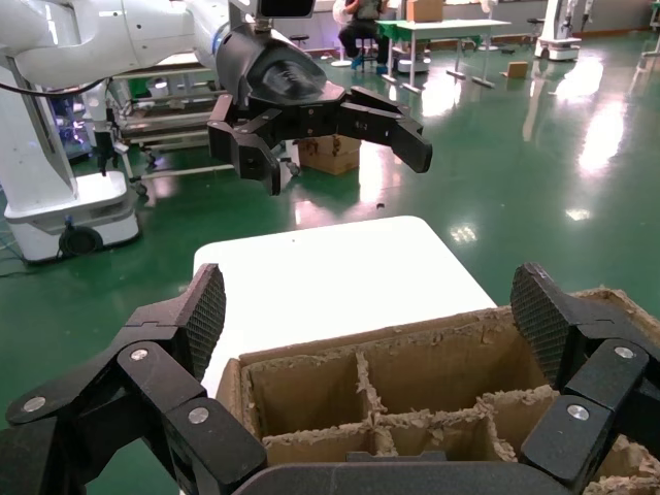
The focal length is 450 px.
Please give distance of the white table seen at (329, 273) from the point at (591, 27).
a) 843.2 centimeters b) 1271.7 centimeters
a)
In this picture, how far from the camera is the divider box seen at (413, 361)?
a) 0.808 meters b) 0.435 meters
b)
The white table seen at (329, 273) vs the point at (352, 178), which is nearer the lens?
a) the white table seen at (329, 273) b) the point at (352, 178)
a)
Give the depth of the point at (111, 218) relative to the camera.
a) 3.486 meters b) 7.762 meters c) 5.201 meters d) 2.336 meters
d)
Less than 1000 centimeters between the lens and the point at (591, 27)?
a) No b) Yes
b)
